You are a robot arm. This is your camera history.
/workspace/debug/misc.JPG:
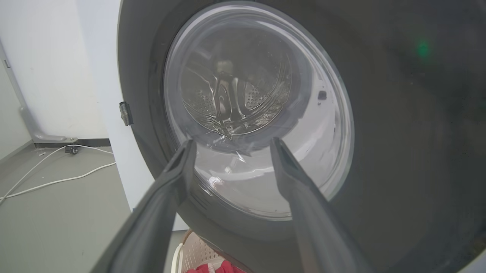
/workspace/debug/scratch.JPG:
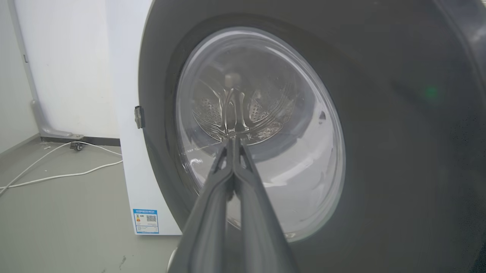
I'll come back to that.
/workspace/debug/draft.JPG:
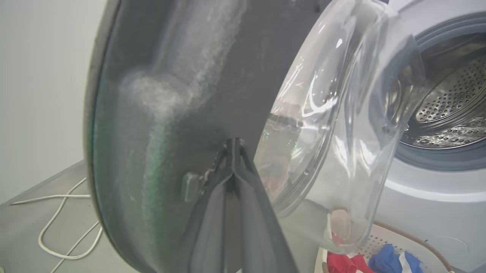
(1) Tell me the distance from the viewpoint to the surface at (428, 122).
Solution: 41.2 centimetres
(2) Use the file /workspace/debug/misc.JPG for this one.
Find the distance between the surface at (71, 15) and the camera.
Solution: 72.2 centimetres
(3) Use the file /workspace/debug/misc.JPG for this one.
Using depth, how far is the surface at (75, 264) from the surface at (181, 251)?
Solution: 36.7 centimetres
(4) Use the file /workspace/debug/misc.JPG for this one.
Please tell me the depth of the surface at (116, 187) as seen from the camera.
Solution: 77.3 centimetres
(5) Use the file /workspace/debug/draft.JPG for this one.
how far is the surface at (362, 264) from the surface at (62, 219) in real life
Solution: 95.3 centimetres
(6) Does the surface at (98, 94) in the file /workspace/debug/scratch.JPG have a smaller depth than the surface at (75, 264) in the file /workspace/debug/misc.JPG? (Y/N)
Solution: N
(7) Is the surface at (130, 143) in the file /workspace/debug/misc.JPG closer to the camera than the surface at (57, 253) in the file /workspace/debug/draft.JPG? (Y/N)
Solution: Y
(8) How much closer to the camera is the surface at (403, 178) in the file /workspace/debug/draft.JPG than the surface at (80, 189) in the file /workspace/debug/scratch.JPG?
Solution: 27.8 centimetres
